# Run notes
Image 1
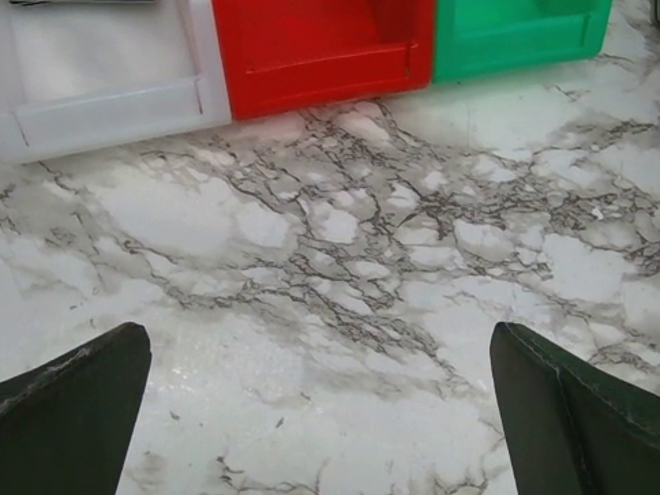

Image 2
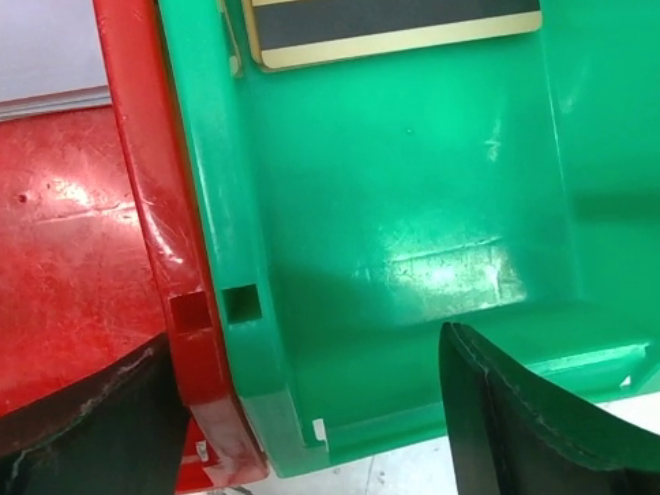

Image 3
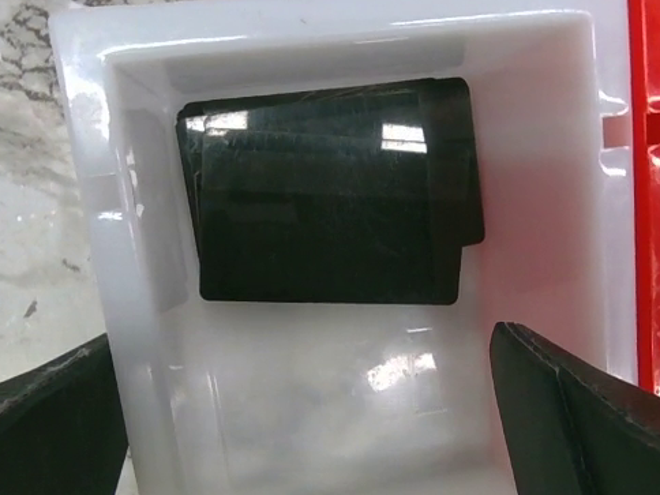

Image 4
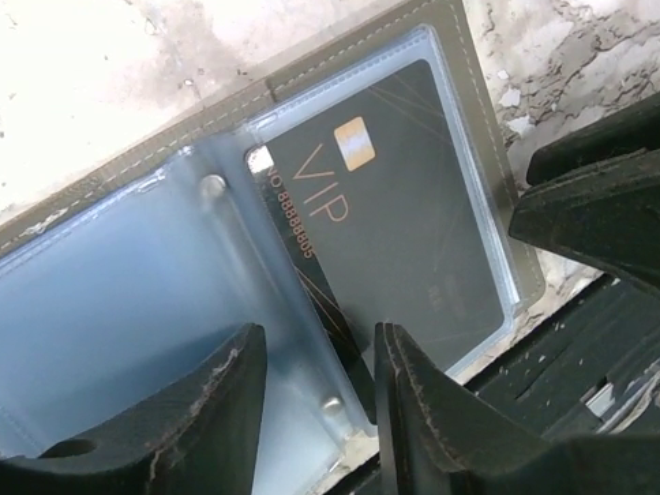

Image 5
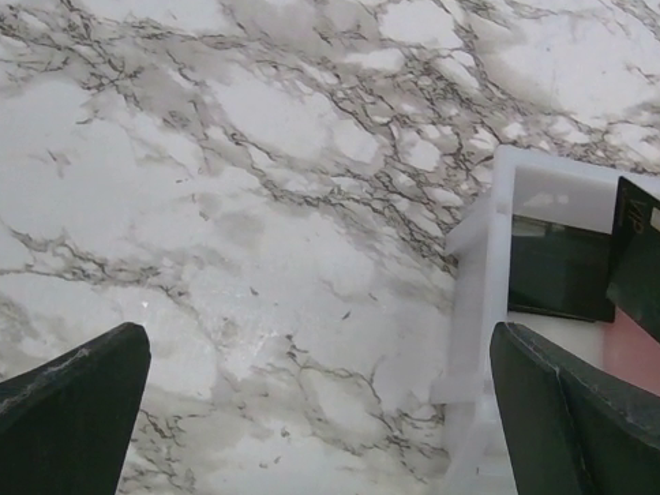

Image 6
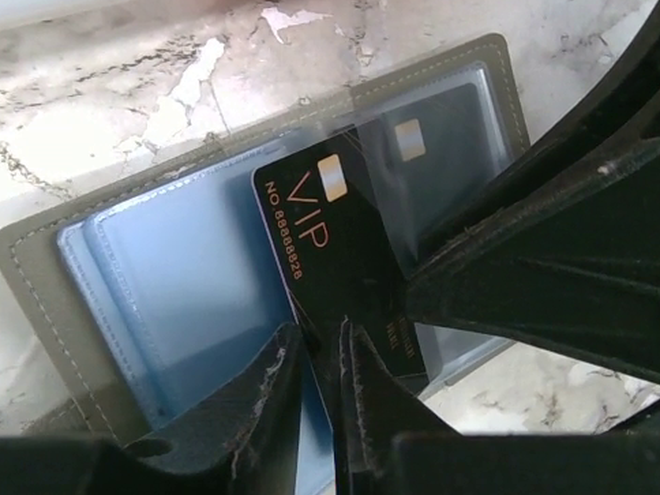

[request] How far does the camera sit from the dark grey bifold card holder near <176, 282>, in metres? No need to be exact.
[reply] 0.16 m
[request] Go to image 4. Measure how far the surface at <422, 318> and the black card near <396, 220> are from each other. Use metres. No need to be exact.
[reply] 0.03 m
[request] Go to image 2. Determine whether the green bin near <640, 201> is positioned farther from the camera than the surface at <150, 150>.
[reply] yes
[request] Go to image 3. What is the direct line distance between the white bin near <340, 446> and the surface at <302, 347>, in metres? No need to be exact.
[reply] 0.04 m
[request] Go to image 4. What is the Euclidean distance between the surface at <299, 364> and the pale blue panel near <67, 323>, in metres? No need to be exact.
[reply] 0.06 m
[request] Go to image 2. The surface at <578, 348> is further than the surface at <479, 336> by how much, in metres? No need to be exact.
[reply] 0.03 m
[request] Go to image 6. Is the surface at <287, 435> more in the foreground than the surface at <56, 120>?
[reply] yes
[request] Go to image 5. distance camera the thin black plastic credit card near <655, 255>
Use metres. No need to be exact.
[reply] 0.27 m
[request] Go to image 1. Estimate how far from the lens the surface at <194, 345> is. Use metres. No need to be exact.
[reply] 0.32 m
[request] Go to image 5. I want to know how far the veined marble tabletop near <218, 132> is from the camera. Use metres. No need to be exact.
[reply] 0.37 m
